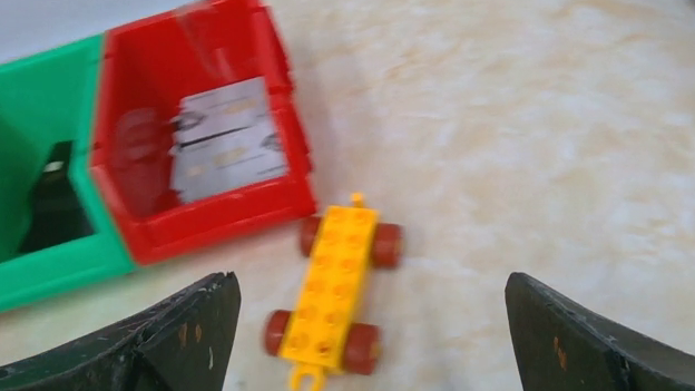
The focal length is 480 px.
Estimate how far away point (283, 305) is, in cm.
29.9
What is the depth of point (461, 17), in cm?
41.8
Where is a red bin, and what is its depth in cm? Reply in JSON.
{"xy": [163, 64], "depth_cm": 37.8}
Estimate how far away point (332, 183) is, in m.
0.344
